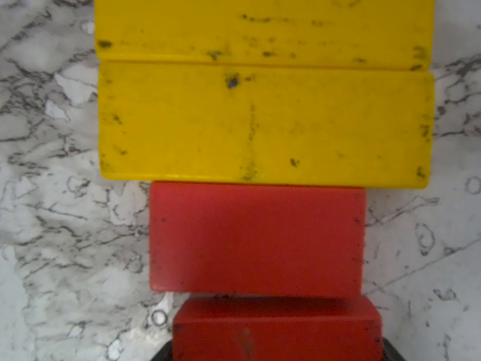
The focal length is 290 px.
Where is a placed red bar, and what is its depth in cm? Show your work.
Position in the image: (267, 357)
Edge pixels: (174, 358), (382, 357)
Apparent size = sqrt((382 - 174)^2 + (358 - 357)^2) = 208 px
True size ≈ 5.7 cm
Distance = focal length * true size / apparent size = 290 * 5.7 / 208 = 7.9 cm
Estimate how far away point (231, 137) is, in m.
0.078
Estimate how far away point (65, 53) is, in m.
0.092
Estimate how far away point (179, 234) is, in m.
0.080
